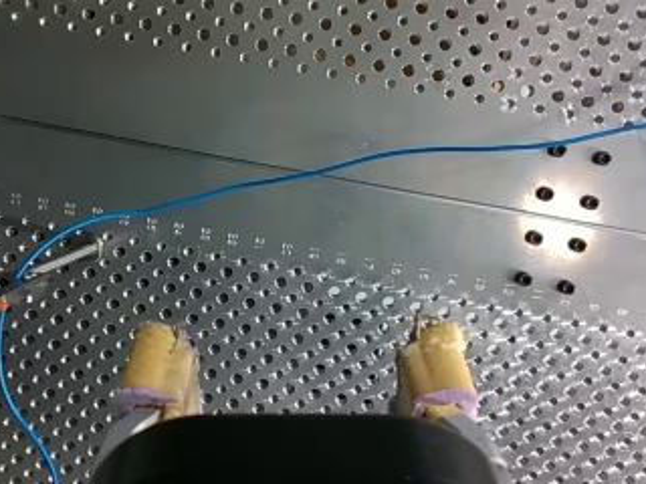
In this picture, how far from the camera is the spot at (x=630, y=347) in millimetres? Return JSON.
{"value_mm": 443}
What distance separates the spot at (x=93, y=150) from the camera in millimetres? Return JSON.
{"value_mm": 426}
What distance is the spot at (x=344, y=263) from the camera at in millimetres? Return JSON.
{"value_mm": 437}
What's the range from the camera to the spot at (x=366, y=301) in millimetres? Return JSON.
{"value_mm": 441}
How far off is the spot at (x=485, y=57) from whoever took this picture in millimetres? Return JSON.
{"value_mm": 413}
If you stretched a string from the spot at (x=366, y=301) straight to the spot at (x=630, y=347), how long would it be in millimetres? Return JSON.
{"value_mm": 189}
